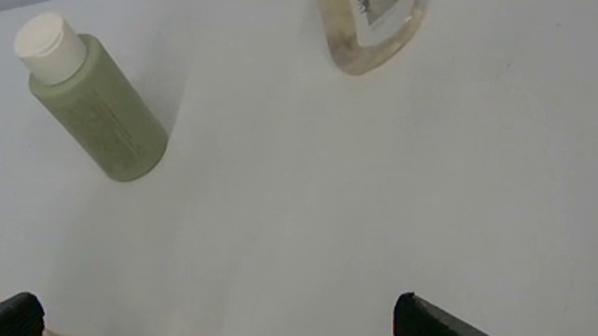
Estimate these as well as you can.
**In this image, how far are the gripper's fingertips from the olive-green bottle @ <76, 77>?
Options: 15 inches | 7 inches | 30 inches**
15 inches

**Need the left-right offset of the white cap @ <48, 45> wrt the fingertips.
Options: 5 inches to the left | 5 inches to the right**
5 inches to the left

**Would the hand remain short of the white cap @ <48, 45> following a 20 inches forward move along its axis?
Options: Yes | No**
No

